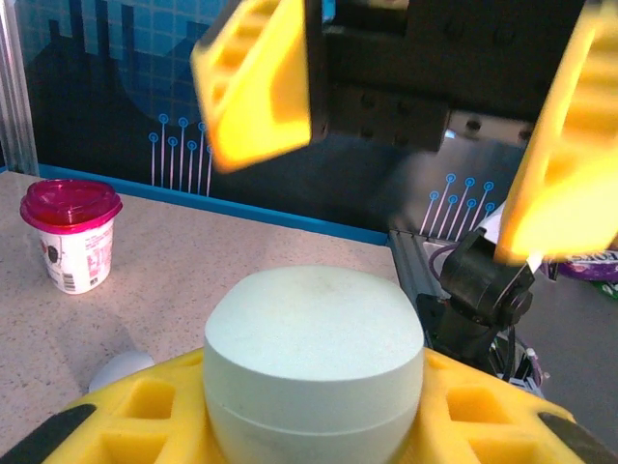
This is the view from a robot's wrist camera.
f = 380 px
<question>Depth reading at the charging case at x=314, y=353?</question>
<answer>About 55 mm from the camera.</answer>
<question>how far is it the charging case at x=314, y=353 to the surface at x=575, y=150</question>
<answer>Looks like 67 mm.</answer>
<question>Give me the range from the camera to the surface at x=575, y=150.</question>
<answer>76 mm.</answer>
<question>what's the real distance the surface at x=72, y=190 to the surface at x=252, y=116</question>
<answer>Straight line: 377 mm.</answer>
<question>Give the depth of the surface at x=283, y=225 relative to the camera.</question>
<answer>The camera is 714 mm from the surface at x=283, y=225.</answer>
<question>The surface at x=188, y=269 is further than the surface at x=252, y=116 by how much?</question>
<answer>Around 393 mm deeper.</answer>
